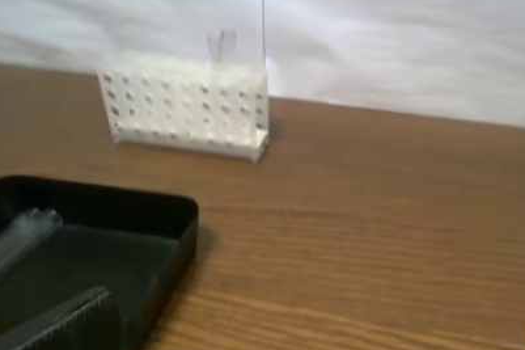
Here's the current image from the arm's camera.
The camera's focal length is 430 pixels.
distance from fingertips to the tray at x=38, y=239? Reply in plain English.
Measured at the fingertips, my distance to the tray at x=38, y=239 is 13.9 inches.
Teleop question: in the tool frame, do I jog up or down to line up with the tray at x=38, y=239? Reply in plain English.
For pointing at the tray at x=38, y=239, the required vertical shift in the tool frame is down.
